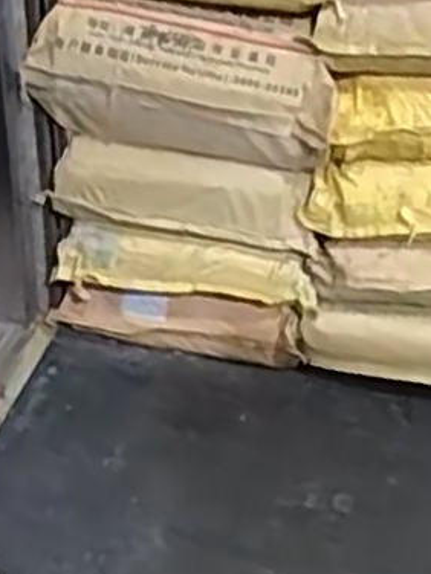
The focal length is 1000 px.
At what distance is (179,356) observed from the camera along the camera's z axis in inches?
65.26

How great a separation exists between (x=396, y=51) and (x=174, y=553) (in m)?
0.756

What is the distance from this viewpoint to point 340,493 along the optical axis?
1.404 meters

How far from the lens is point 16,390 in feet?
5.468

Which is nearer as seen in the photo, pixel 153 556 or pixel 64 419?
pixel 153 556

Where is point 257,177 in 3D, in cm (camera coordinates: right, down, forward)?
(6.2, -16.3, 149.0)

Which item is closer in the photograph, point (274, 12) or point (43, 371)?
point (274, 12)

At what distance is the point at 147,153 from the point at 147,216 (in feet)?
0.323

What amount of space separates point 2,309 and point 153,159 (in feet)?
1.284

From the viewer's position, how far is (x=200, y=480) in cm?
145.8

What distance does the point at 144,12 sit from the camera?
140.1 centimetres

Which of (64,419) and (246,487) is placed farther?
(64,419)

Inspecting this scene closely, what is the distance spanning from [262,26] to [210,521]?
69.5cm

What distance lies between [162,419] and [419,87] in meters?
0.620

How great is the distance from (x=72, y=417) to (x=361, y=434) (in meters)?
0.447

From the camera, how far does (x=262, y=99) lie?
142.8 cm

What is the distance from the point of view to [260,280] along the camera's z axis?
5.153 feet

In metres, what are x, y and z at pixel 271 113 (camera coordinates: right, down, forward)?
(0.080, -0.249, 1.429)

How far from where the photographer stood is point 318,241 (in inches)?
60.24

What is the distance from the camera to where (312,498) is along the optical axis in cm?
139.3

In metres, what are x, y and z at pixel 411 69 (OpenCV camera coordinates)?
(0.275, -0.307, 1.407)
